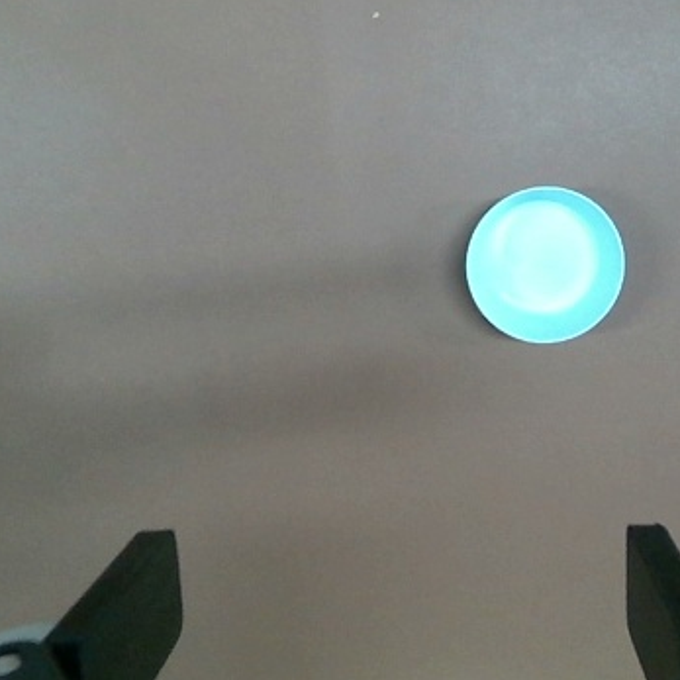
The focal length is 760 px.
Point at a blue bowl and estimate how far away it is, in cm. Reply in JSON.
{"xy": [545, 263], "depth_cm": 60.5}
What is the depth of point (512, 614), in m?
0.661
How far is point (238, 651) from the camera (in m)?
0.672
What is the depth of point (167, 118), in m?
0.607
